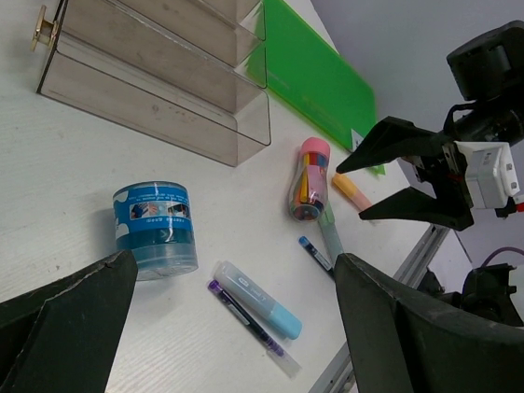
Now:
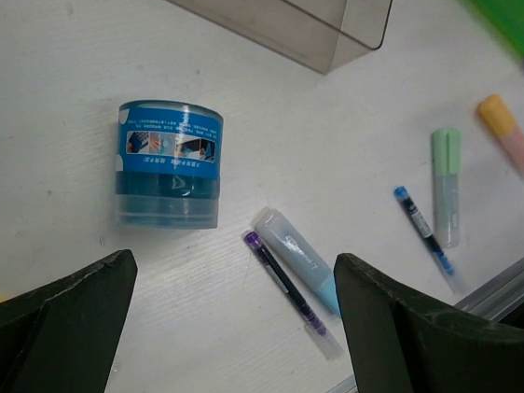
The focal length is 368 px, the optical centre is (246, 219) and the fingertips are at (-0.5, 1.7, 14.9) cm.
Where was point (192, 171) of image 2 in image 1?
[180, 225]
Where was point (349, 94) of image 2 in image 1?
[253, 179]
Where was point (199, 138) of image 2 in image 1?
[181, 203]
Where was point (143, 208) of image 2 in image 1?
[147, 256]
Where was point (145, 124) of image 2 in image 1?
[144, 197]
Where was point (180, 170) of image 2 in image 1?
[173, 224]
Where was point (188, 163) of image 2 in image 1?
[177, 220]
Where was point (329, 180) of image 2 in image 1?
[255, 237]
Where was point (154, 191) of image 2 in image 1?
[154, 242]
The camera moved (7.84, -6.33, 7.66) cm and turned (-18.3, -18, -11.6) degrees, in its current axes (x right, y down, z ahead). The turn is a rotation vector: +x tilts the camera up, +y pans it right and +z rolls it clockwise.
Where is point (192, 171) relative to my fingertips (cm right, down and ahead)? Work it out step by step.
In image 1: (180, 225)
Lens distortion: small
With the camera's turn undone = (180, 225) rotated by (18.3, 18, 11.6) degrees = (309, 102)
Disparity in x = 309 − 192 = 117 px
Pixels from centre = 309 − 246 = 63 px
Depth = (focal length × move right − pixels from centre × move ahead) / disparity = (368 × 7.84 − 63 × 7.66) / 117 = (2885.12 − 482.58) / 117 = 2402.54 / 117 = 20.5 cm
Right of the camera = (x − centre x) × depth / focal length = (192 − 246) × 20.5 / 368 = -3.0 cm
Down from the camera = (y − centre y) × depth / focal length = (171 − 219) × 20.5 / 368 = -2.7 cm
Offset = (right, down, depth) − fingertips = (-3.0, -2.7, 20.5) − (-0.5, 1.7, 14.9) = (-2.5, -4.4, 5.6) cm
Between the fingers? no
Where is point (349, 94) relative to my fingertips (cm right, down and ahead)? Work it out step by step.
In image 1: (253, 179)
Lens distortion: small
With the camera's turn undone = (253, 179) rotated by (18.3, 18, 11.6) degrees = (403, 60)
Disparity in x = 403 − 349 = 54 px
Pixels from centre = 403 − 246 = 157 px
Depth = (focal length × move right − pixels from centre × move ahead) / disparity = (368 × 7.84 − 157 × 7.66) / 54 = (2885.12 − 1202.62) / 54 = 1682.5 / 54 = 31.2 cm
Right of the camera = (x − centre x) × depth / focal length = (349 − 246) × 31.2 / 368 = 8.7 cm
Down from the camera = (y − centre y) × depth / focal length = (94 − 219) × 31.2 / 368 = -10.6 cm
Offset = (right, down, depth) − fingertips = (8.7, -10.6, 31.2) − (-0.5, 1.7, 14.9) = (9.2, -12.3, 16.3) cm
Between the fingers? no
